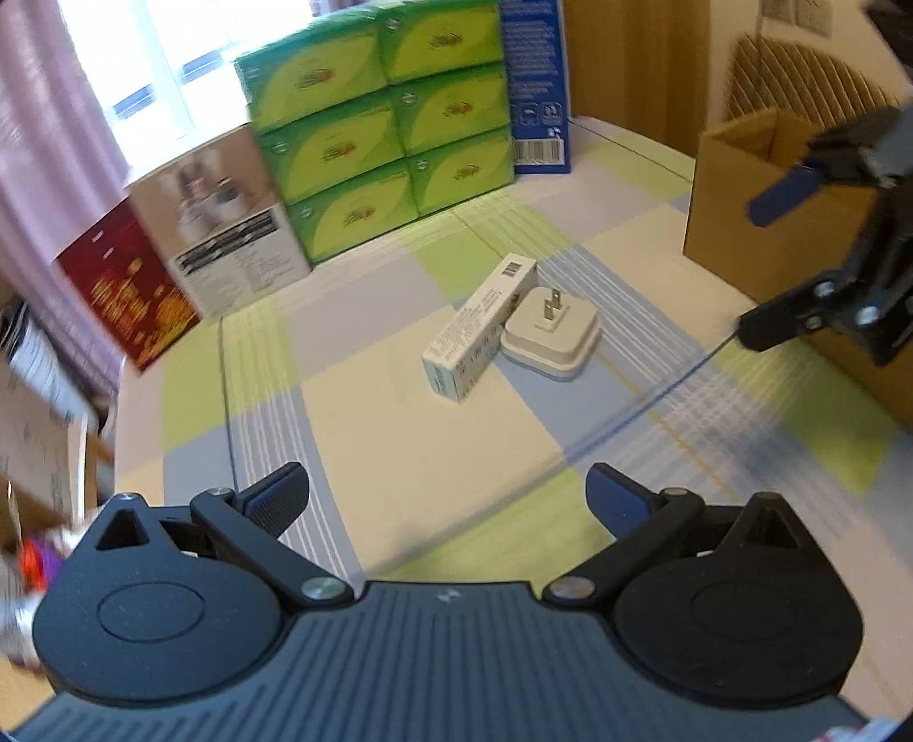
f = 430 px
[request] After a pan to centre the brown cardboard box at (743, 156) that goes twice as far as needed, on which side of centre does the brown cardboard box at (743, 156) end up, left or right?
1: right
2: left
[reply] 2
[request] Would the horizontal pixel coordinate of the centre be smaller than that of the brown cardboard box at (743, 156)?
1: yes
2: no
[reply] 1
